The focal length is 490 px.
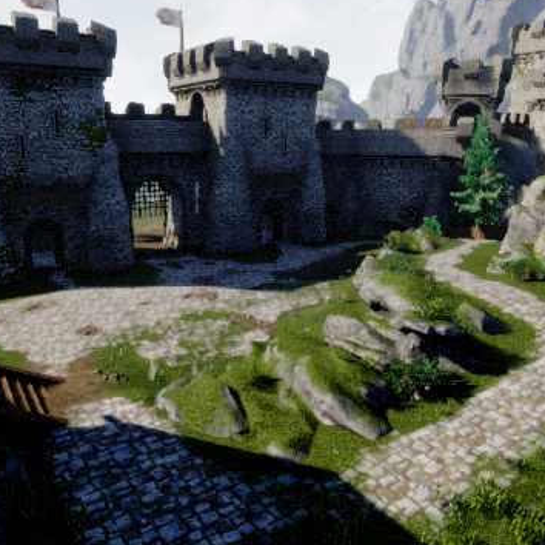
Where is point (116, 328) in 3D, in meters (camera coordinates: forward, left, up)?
(24.47, 7.84, -2.75)

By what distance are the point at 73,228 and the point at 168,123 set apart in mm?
12082

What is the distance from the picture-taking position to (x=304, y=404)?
13692 mm

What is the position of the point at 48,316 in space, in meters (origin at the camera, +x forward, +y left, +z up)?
(25.91, 11.97, -2.28)

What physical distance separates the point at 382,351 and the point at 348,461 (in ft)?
17.0

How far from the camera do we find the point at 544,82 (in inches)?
2206

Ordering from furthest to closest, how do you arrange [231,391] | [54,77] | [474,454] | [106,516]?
[54,77] > [231,391] > [474,454] > [106,516]

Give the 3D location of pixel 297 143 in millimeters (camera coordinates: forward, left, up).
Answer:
(45132, -2284, 11983)

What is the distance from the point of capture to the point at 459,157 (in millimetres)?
46549

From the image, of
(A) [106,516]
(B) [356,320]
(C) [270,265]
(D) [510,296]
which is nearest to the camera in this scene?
(A) [106,516]

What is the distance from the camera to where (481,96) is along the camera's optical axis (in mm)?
48259

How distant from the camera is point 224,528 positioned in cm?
978

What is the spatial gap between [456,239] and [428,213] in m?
8.77

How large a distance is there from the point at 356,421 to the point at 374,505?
2.48 m

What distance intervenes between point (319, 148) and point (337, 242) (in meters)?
9.10

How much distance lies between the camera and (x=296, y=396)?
13983 millimetres

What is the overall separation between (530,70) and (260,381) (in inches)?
2514

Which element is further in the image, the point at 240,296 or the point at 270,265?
the point at 270,265

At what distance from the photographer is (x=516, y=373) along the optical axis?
15.1m

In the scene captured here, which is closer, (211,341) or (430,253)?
(211,341)

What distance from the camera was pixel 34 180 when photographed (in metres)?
32.9

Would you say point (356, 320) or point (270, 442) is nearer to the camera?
point (270, 442)

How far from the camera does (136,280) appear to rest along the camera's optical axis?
110 ft
